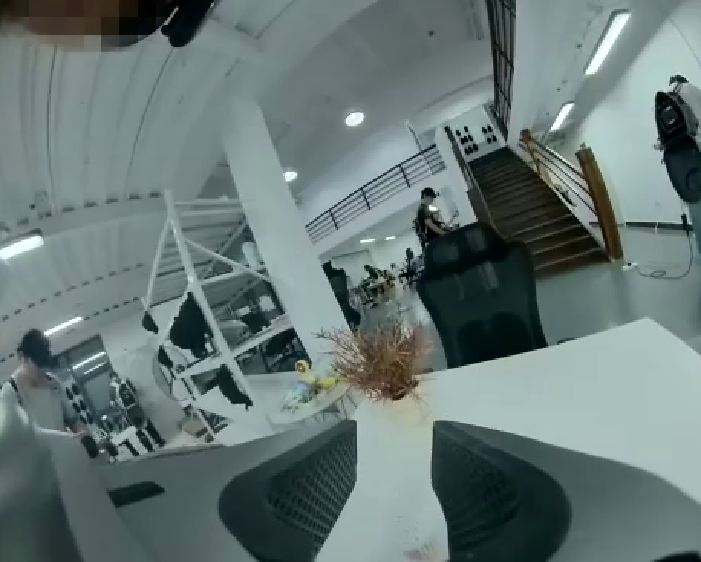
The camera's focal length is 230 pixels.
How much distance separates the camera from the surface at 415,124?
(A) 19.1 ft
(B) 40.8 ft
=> A
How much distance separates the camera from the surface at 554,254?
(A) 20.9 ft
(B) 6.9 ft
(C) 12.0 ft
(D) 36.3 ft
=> B
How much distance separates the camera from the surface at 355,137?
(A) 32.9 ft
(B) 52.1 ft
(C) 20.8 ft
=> C
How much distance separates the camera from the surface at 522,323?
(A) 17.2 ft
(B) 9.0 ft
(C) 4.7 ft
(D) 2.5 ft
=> D
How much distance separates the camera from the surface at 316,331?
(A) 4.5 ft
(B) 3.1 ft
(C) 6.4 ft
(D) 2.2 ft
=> A
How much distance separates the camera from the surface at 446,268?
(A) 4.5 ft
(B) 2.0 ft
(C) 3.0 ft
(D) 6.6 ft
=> C
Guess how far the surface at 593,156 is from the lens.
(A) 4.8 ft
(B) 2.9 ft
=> A
